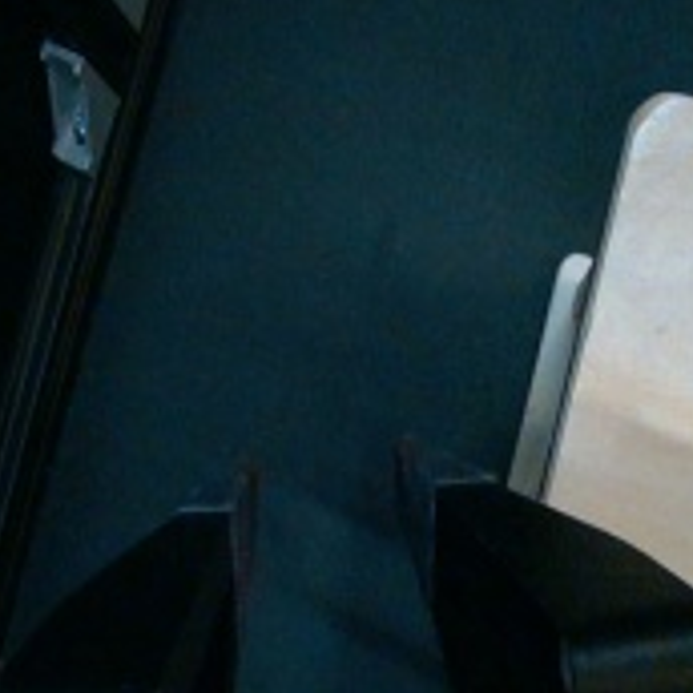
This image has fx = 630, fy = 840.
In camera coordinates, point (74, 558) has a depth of 29.1 centimeters.
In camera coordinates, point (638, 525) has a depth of 13.9 centimeters.
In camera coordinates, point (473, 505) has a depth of 10.9 centimeters.
